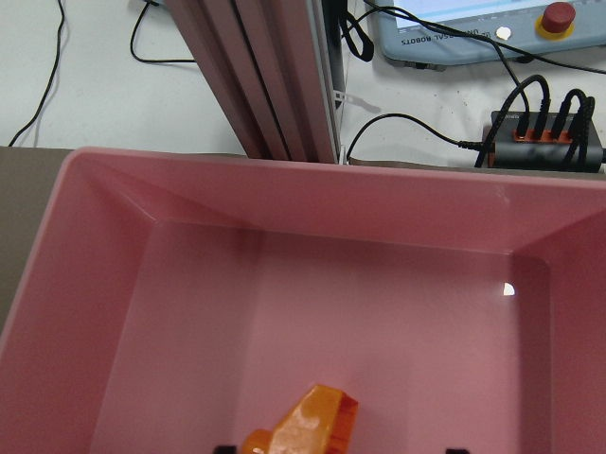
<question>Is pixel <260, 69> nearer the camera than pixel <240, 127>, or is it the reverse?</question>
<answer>Pixel <260, 69>.</answer>
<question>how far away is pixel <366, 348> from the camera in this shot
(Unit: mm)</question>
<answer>302 mm.</answer>
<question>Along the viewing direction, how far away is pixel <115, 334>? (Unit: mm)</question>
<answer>327 mm.</answer>
